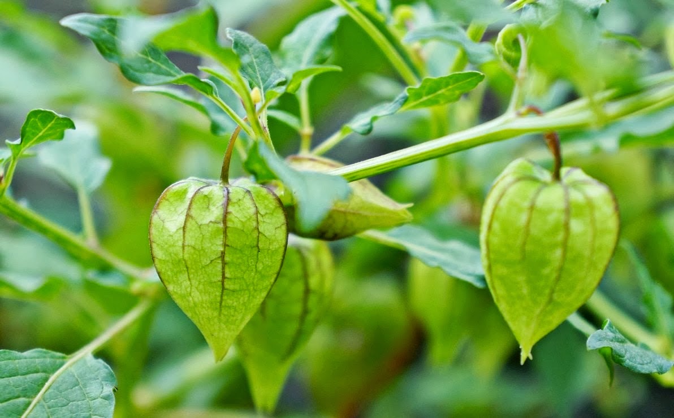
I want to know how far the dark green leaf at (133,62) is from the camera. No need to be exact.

I'd estimate 7 in.

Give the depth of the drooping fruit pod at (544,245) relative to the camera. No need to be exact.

About 7 in from the camera.

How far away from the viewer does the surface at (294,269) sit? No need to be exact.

Somewhere near 8 in.

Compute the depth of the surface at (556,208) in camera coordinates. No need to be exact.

Roughly 7 in from the viewpoint.

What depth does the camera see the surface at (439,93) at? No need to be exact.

Approximately 7 in.

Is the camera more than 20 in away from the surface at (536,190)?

No.

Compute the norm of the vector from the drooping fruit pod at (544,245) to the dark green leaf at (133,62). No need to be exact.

Somewhere around 3 in.

